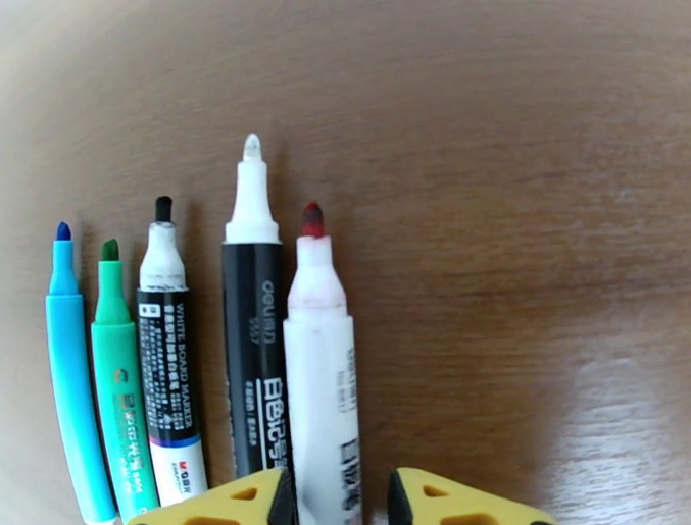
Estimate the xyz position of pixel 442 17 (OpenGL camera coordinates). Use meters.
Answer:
(0.024, 0.061, -0.092)

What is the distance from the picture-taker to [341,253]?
0.102 meters

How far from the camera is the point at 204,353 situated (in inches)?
4.55

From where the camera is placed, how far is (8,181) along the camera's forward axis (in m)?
0.161

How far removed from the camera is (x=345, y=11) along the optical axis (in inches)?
3.97

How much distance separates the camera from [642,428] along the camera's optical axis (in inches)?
3.03

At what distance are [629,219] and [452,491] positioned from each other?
6.9cm

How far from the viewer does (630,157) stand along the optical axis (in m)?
0.079

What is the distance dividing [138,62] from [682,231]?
17.2 cm

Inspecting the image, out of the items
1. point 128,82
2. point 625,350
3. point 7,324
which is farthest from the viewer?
point 7,324

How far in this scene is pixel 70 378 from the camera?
0.124 metres

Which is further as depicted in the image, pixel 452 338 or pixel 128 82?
pixel 128 82

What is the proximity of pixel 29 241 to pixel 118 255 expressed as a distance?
0.071m

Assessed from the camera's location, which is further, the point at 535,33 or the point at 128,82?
the point at 128,82

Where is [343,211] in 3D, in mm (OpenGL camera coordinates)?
(-1, 12, -102)

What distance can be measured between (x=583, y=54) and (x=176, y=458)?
0.149 metres

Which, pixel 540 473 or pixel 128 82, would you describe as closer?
pixel 540 473

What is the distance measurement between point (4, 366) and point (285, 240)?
188 mm

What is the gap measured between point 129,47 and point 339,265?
0.383 feet

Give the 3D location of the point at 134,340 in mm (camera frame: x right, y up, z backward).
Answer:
(-65, -24, -119)

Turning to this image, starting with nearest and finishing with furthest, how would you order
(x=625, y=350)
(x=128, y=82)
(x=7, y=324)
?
(x=625, y=350) → (x=128, y=82) → (x=7, y=324)

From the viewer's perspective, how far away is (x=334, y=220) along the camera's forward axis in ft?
0.336

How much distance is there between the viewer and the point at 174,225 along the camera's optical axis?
4.35 inches
